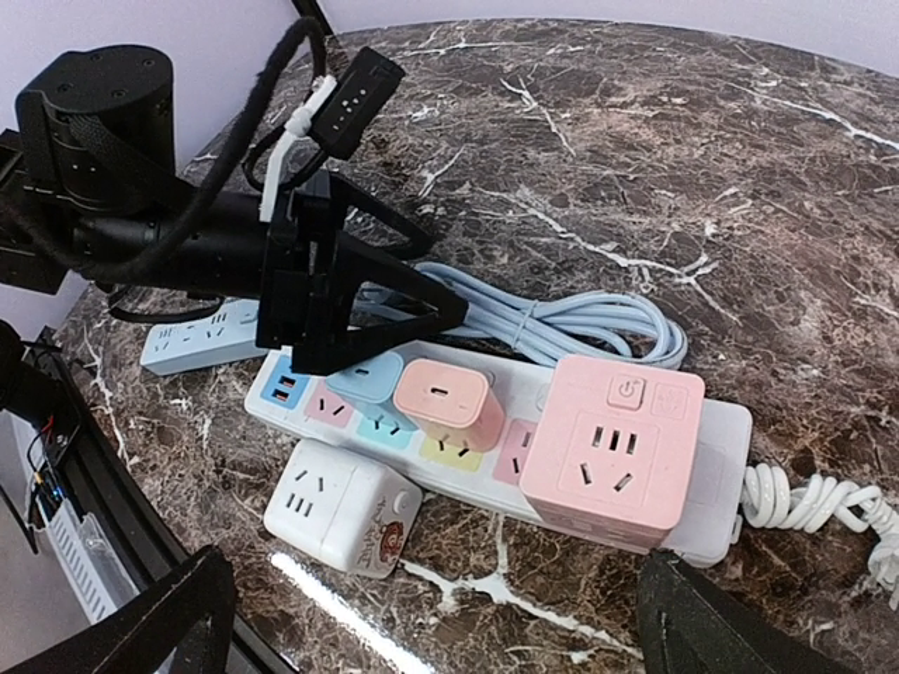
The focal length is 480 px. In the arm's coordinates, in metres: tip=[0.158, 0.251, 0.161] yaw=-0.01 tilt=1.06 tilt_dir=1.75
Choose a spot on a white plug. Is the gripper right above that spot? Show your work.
White plug: at (344, 509)
Where the gripper would land: (535, 600)
Offset right in the picture: about -0.079 m
Offset up in the picture: about 0.042 m
Picture right, in the arm's axes = (cos(yaw), sin(yaw)) = (cos(-0.01), sin(-0.01)) = (1.000, -0.010)
Picture up, in the arm's axes = (-sin(yaw), cos(yaw)) = (0.010, 1.000)
Move = offset right * picture right + offset up * picture up = -0.079 * (1.000, -0.010) + 0.042 * (0.010, 1.000) = (-0.079, 0.043) m
Goal = tip + move = (0.158, 0.251) + (-0.079, 0.043) = (0.079, 0.294) m
Distance to move = sqrt((-0.079)^2 + 0.043^2) = 0.090 m
Lined up (within 0.02 m)? 0.090 >= 0.02, so no
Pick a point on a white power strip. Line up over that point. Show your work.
White power strip: at (222, 337)
Where the gripper would land: (535, 600)
Offset right in the picture: about -0.222 m
Offset up in the picture: about 0.188 m
Picture right, in the arm's axes = (cos(yaw), sin(yaw)) = (cos(-0.01), sin(-0.01)) = (1.000, -0.010)
Picture up, in the arm's axes = (-sin(yaw), cos(yaw)) = (0.010, 1.000)
Move = offset right * picture right + offset up * picture up = -0.222 * (1.000, -0.010) + 0.188 * (0.010, 1.000) = (-0.220, 0.190) m
Goal = tip + move = (0.158, 0.251) + (-0.220, 0.190) = (-0.062, 0.441) m
Distance to move = sqrt((-0.220)^2 + 0.190^2) = 0.291 m
Lined up to begin with (within 0.02 m)? 0.291 >= 0.02, so no
